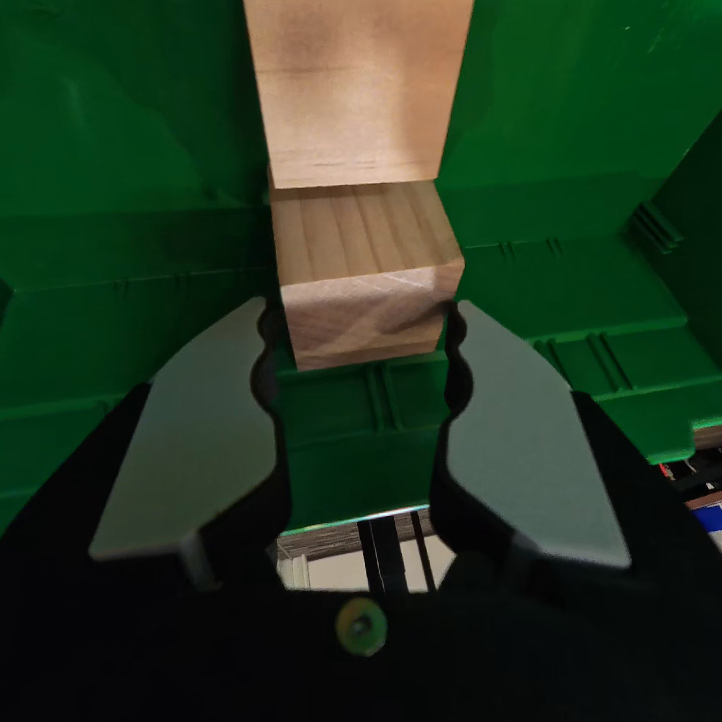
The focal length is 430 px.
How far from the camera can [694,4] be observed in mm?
114

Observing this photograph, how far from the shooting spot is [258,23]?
0.069m

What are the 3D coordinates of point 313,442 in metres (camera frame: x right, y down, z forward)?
(-0.016, 0.027, 0.149)

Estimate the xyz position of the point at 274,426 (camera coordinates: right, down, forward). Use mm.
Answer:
(-17, 12, 84)

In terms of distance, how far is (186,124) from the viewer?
0.389 feet

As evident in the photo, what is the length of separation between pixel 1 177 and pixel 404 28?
4.87 inches

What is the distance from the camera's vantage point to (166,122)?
0.117 meters

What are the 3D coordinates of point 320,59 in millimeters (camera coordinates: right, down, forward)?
(-8, -56, 75)

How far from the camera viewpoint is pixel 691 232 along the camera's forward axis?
0.553 ft

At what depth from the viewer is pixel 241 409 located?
0.087m

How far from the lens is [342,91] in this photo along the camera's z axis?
0.265 feet

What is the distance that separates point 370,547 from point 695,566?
401mm

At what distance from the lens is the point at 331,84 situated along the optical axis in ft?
0.261

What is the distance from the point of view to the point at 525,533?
67mm

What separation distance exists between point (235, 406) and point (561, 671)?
6.5cm

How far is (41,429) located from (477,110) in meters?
0.174
